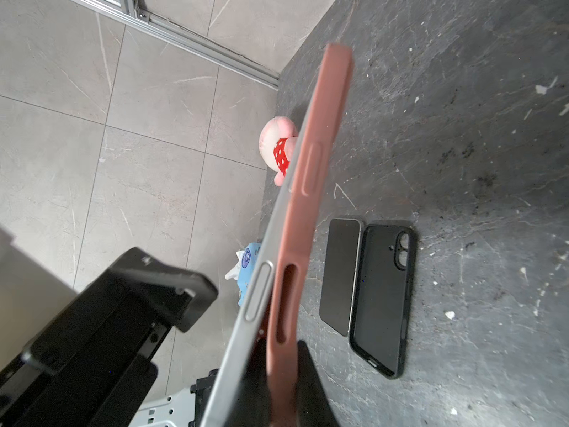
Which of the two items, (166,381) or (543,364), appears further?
(166,381)

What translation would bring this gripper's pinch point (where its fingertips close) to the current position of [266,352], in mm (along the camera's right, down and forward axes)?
(-5, -13, -27)

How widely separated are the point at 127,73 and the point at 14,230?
1.438ft

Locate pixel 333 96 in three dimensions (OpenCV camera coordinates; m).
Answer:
(0.016, -0.037, 0.081)

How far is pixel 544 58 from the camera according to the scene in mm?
180

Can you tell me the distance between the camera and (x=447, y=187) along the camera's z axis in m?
0.230

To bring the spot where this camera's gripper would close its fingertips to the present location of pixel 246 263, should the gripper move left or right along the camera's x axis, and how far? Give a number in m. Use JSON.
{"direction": "left", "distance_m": 0.090}

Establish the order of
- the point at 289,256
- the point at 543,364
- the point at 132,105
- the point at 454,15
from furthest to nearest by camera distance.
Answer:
the point at 132,105 → the point at 454,15 → the point at 543,364 → the point at 289,256

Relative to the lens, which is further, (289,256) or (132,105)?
(132,105)

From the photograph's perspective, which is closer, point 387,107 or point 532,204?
point 532,204

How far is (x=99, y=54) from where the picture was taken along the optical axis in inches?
23.93

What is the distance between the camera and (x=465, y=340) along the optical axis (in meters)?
0.197

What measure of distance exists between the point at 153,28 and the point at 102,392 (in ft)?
2.592

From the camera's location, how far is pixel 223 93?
0.737m

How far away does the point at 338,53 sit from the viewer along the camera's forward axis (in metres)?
0.086

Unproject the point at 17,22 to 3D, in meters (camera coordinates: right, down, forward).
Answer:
(-0.612, -0.409, 0.546)

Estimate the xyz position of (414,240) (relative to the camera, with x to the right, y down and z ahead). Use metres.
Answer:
(0.135, 0.026, 0.248)

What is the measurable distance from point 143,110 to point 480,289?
77.3 cm

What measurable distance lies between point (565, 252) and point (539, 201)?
35 mm

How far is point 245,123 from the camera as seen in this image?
76.2 centimetres

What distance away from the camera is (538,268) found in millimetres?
166

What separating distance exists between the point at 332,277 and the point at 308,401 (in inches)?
11.85

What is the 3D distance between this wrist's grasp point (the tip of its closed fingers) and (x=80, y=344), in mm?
124

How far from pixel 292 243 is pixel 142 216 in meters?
0.684

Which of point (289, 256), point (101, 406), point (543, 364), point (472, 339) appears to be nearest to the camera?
point (289, 256)

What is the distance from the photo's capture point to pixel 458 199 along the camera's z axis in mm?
219

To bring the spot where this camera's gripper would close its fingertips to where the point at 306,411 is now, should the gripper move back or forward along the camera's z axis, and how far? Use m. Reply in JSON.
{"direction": "back", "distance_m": 0.035}
